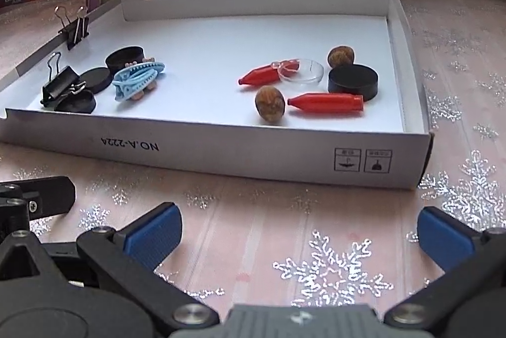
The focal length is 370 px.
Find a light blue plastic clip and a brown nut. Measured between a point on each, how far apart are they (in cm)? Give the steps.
Light blue plastic clip: pixel (130, 81), depth ~ 24.2 cm
Brown nut: pixel (270, 102), depth ~ 21.4 cm
Difference in the image plane ~ 10.3 cm
Depth difference = 24.2 - 21.4 = 2.8 cm
Straight-line distance = sqrt(difference in the image plane**2 + depth difference**2) = sqrt(10.3**2 + 2.8**2) = 10.7 cm
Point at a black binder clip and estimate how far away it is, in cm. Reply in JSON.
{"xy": [75, 29], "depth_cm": 30.1}
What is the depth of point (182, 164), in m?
0.18
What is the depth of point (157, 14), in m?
0.37
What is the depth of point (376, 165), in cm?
16.8
